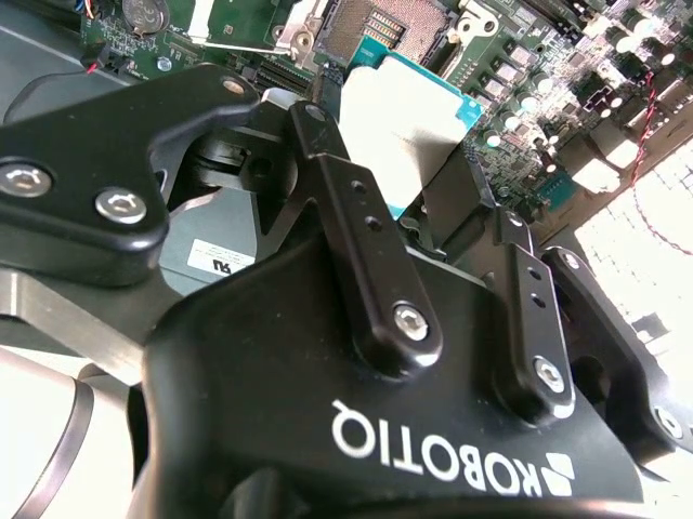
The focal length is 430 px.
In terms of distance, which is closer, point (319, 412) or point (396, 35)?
point (319, 412)

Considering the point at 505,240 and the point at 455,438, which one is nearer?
the point at 455,438

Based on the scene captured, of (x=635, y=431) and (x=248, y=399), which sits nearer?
(x=248, y=399)

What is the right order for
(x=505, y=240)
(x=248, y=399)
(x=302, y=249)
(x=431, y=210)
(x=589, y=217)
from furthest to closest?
(x=589, y=217)
(x=431, y=210)
(x=505, y=240)
(x=302, y=249)
(x=248, y=399)

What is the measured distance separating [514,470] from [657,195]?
22.3 centimetres

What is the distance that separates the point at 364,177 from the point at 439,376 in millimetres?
49

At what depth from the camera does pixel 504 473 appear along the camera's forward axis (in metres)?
0.07

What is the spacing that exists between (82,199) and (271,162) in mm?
57

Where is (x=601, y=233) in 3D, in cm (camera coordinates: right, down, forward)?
(15.1, -1.2, 25.1)

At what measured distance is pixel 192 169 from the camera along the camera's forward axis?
0.378 feet

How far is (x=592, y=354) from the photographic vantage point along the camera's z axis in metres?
0.12

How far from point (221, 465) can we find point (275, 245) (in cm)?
6.9

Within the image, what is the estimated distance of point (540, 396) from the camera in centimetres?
7.8

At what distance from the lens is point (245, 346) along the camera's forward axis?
0.07 meters

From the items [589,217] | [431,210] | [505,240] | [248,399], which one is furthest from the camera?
[589,217]

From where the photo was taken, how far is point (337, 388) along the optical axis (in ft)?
0.22

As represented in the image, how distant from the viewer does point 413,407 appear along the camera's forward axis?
0.236ft

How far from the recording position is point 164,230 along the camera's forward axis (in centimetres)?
7.4

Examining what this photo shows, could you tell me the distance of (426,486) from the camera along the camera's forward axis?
63 mm

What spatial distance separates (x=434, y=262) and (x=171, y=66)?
0.636 ft

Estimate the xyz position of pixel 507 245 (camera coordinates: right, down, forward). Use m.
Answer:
(0.045, -0.002, 0.118)

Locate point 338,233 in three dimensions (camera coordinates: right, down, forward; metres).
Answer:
(-0.001, -0.004, 0.087)

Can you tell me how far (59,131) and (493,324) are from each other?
96mm
